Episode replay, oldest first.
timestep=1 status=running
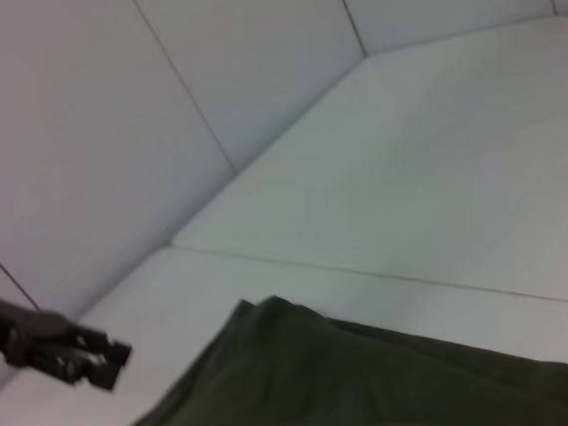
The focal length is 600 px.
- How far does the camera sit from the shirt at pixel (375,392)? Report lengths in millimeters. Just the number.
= 485
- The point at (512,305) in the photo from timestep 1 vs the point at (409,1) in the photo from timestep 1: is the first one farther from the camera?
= no
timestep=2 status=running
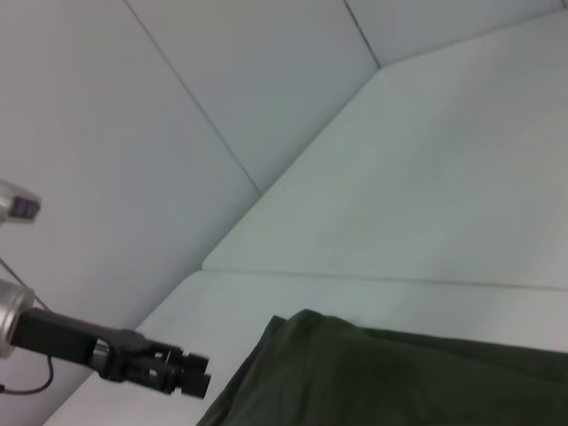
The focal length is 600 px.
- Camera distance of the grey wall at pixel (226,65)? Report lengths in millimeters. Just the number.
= 1048
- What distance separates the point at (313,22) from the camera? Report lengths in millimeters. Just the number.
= 1155
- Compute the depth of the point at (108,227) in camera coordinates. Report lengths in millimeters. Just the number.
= 923
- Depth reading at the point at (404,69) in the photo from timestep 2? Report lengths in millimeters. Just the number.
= 1155
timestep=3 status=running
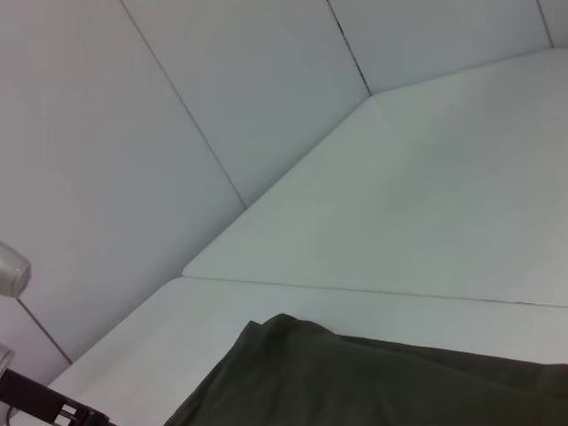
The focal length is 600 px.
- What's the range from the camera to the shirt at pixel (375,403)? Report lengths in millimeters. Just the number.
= 490
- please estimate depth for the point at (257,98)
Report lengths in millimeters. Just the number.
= 1115
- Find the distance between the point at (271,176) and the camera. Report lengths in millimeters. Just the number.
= 1136
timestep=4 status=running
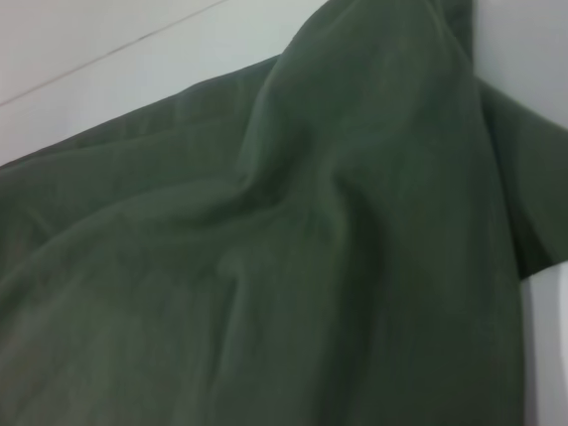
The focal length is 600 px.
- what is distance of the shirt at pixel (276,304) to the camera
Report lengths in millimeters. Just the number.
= 271
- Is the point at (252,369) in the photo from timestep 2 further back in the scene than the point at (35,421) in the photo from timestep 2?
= no
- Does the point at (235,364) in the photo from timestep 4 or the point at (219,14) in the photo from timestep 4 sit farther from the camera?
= point at (219,14) in the photo from timestep 4
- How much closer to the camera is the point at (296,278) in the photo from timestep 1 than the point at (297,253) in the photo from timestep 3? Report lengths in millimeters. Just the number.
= 124
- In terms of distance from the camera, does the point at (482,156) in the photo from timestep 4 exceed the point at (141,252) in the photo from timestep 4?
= no
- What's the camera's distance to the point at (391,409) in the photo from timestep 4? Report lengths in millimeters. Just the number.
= 221
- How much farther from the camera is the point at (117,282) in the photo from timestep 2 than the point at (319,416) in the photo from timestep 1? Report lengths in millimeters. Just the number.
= 441
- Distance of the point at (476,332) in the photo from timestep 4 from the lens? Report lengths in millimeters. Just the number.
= 217
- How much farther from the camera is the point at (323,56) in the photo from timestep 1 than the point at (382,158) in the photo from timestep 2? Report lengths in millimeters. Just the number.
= 285
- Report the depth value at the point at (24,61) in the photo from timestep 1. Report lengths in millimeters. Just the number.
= 845
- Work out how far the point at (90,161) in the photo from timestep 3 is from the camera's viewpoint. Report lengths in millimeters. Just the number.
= 925
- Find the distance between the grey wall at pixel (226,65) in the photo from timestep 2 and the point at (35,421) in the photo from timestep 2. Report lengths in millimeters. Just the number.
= 627
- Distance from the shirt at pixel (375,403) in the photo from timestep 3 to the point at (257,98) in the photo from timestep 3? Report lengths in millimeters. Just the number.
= 735
